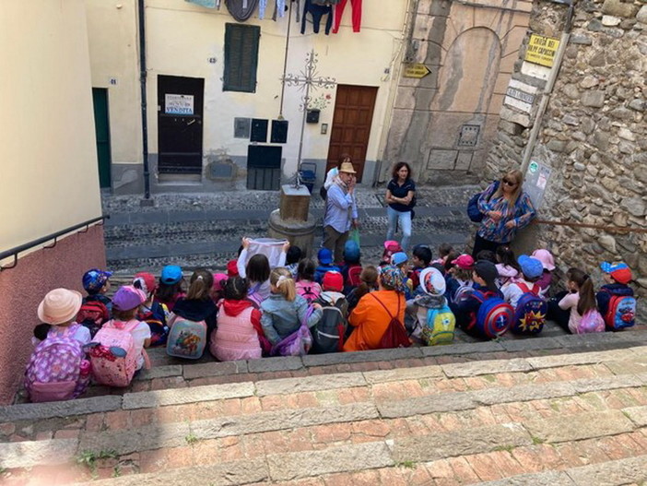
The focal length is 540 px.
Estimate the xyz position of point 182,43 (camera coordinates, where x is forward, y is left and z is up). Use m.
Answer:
(9.45, 2.48, 3.52)

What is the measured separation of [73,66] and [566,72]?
527 centimetres

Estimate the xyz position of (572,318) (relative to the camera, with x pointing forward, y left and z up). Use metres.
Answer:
(4.93, -2.30, -0.70)

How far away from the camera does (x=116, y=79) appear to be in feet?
30.5

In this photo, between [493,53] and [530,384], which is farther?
[493,53]

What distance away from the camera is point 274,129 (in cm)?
1061

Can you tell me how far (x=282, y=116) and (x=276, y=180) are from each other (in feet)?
4.27

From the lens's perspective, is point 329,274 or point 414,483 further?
point 329,274

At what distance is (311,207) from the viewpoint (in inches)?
412

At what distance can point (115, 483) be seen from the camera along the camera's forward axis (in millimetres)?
2598

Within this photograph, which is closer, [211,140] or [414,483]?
[414,483]

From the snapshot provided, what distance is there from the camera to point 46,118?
472 centimetres

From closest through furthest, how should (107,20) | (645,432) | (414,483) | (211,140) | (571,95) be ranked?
1. (414,483)
2. (645,432)
3. (571,95)
4. (107,20)
5. (211,140)

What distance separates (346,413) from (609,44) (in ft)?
15.2

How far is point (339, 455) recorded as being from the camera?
2.91 m

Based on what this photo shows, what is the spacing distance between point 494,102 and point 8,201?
10.0 m

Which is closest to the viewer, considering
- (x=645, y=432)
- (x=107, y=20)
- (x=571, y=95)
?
(x=645, y=432)

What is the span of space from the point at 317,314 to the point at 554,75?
4.13 m

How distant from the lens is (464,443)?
311cm

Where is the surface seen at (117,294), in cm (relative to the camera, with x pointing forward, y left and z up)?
(356, 137, -34)

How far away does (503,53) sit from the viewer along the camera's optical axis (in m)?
11.0

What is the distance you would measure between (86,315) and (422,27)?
28.5ft

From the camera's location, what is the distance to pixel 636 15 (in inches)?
201
